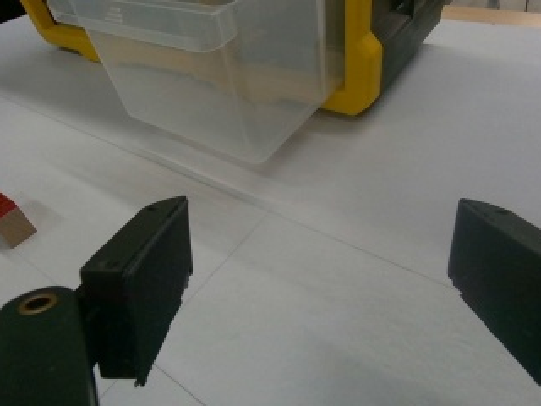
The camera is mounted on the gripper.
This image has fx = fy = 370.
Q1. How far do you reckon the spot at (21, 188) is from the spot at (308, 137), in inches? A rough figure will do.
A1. Somewhere around 8 inches.

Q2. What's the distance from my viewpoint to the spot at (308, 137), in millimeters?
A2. It's roughly 247 millimeters from the lens.

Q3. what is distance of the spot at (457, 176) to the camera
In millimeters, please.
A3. It's about 204 millimeters away.

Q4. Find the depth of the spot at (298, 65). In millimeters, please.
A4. Somewhere near 190 millimeters.

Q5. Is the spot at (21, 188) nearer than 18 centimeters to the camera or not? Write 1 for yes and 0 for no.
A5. 0

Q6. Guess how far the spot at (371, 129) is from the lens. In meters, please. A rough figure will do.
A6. It's roughly 0.24 meters from the lens.

